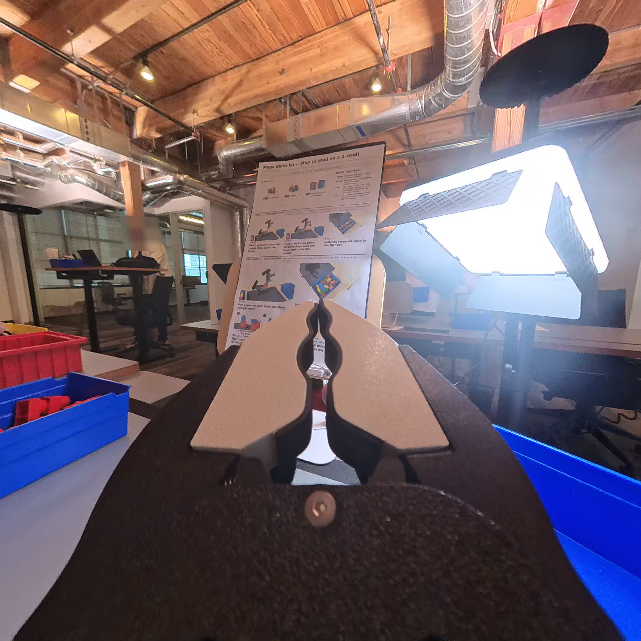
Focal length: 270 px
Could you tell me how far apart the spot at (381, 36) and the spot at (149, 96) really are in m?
3.22 m
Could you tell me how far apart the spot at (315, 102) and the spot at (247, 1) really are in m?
1.46 m
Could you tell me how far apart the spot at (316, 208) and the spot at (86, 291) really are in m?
4.02 m
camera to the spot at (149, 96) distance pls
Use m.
3.58 m
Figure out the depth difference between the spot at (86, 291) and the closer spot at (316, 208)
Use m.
2.79 m
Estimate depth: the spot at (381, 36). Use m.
2.08 m
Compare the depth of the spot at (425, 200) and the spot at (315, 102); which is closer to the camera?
the spot at (425, 200)
